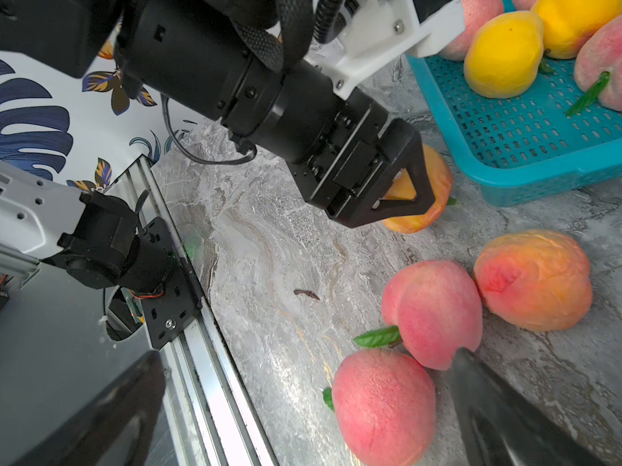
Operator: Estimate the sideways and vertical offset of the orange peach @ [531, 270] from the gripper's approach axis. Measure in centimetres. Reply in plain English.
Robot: The in-plane displacement from the gripper axis to the orange peach @ [531, 270] amounts to 15.0 cm to the right and 4.0 cm down.
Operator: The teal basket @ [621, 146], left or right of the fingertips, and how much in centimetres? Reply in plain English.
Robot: Approximately 19.2 cm to the right.
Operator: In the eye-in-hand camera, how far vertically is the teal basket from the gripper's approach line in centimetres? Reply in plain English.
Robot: Should be 3.6 cm up.
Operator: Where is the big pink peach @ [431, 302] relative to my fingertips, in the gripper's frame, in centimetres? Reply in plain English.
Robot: Move the gripper 8.4 cm to the right, 6.3 cm down and 9.1 cm forward.
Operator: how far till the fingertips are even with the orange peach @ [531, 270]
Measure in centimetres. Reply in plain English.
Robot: Looks like 9.6 cm.
